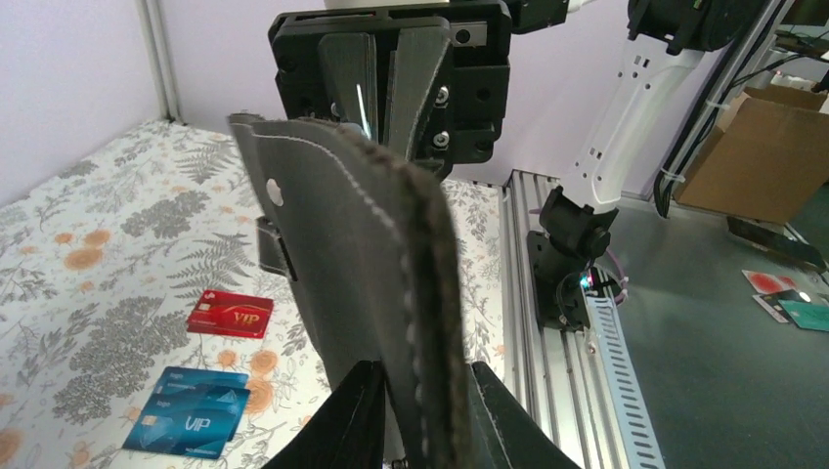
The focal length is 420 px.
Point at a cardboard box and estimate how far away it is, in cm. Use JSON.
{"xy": [758, 171], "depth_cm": 80.2}
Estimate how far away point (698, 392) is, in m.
0.51
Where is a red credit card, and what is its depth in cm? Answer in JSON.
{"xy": [229, 313], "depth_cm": 50.0}
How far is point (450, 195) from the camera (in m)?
0.76
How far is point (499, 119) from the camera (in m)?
0.20
